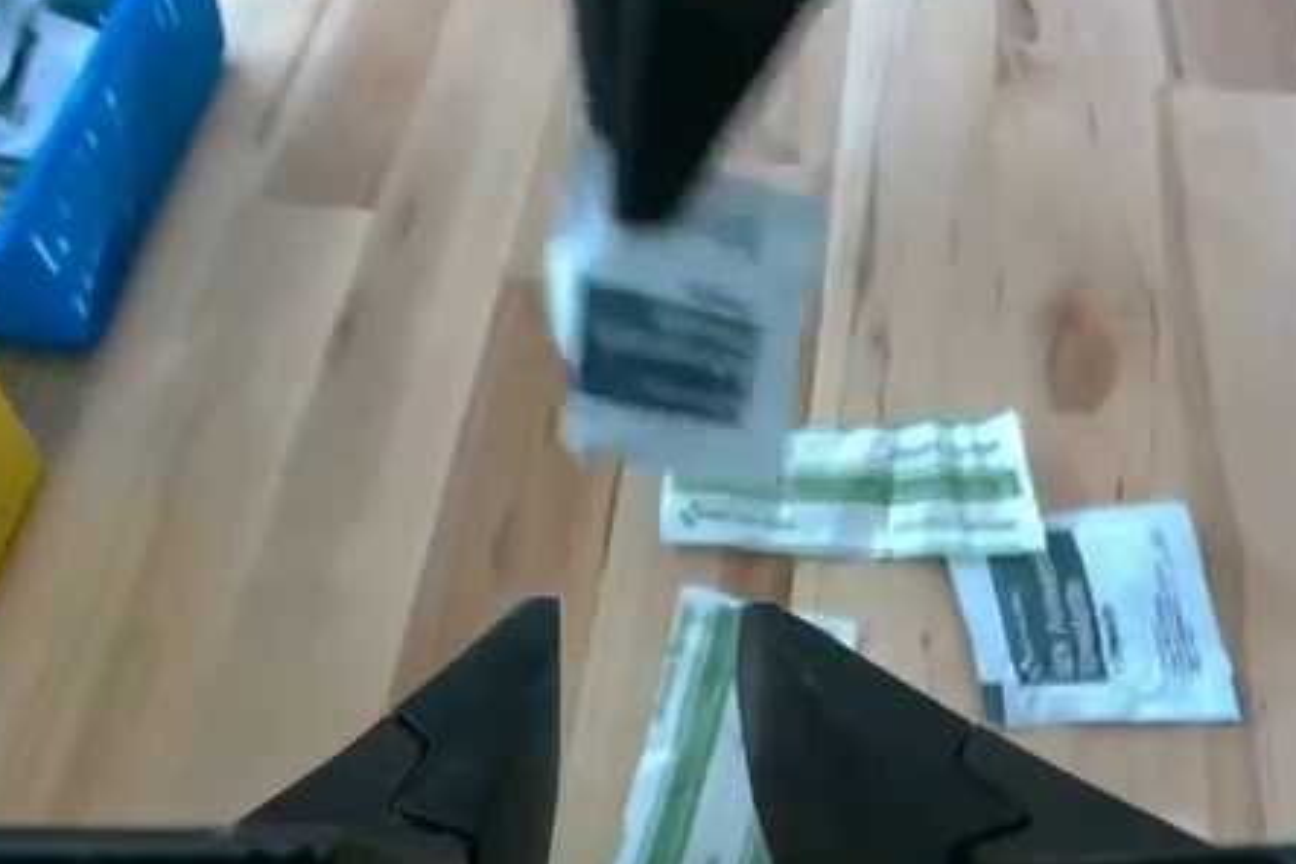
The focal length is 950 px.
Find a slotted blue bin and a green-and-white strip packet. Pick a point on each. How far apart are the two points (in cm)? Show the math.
Slotted blue bin: at (45, 281), depth ≈ 23.5 cm
Green-and-white strip packet: at (900, 491), depth ≈ 22.4 cm
Difference across the image ≈ 21.6 cm
Depth difference = 23.5 - 22.4 = 1.1 cm
Distance = √(difference across the image² + depth difference²) = √(21.6² + 1.1²) = 21.6 cm
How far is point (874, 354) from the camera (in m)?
0.245
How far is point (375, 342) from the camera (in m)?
0.263
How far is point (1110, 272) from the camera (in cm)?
24.9
